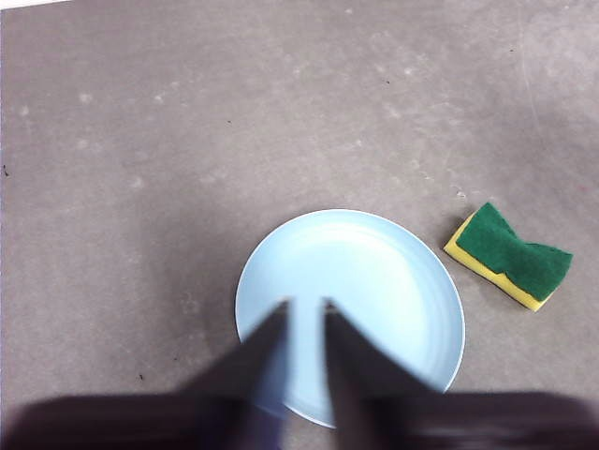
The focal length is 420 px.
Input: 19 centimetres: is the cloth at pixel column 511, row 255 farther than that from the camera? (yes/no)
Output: yes
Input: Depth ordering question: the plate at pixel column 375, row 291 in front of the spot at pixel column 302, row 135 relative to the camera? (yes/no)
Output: yes
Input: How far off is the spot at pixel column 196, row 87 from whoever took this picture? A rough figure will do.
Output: About 54 centimetres.
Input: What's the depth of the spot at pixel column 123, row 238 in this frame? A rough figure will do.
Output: That's 41 centimetres.
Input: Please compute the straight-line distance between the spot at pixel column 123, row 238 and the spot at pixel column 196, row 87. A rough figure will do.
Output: About 23 centimetres.
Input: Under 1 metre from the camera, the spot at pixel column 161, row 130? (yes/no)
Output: yes
